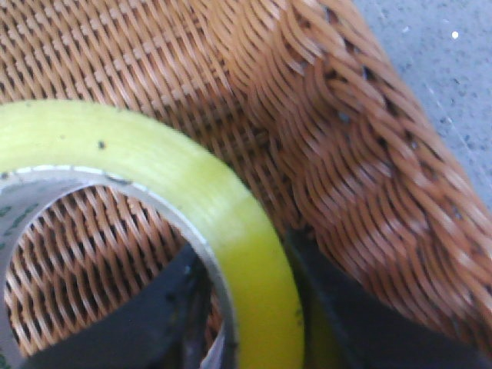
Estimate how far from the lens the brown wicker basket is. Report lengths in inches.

The depth is 5.5 inches.

